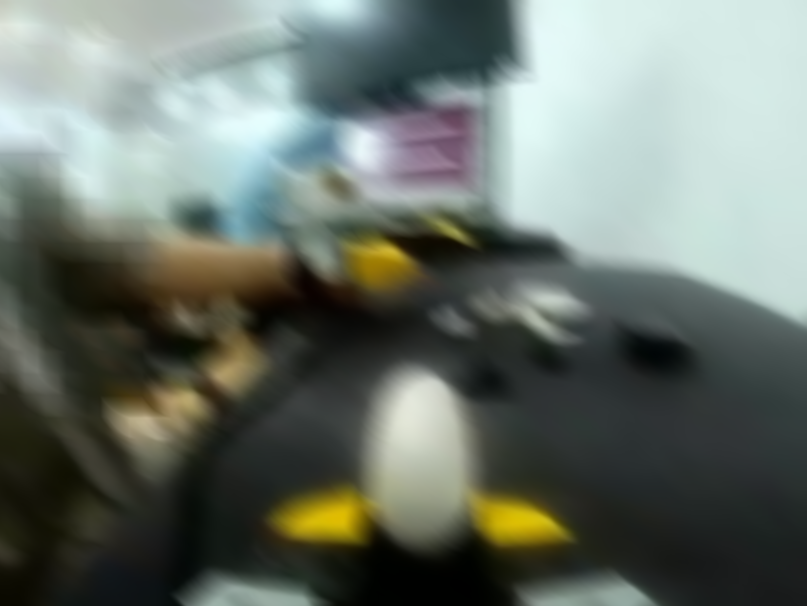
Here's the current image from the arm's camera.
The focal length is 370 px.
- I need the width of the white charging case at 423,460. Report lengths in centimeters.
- 3 cm
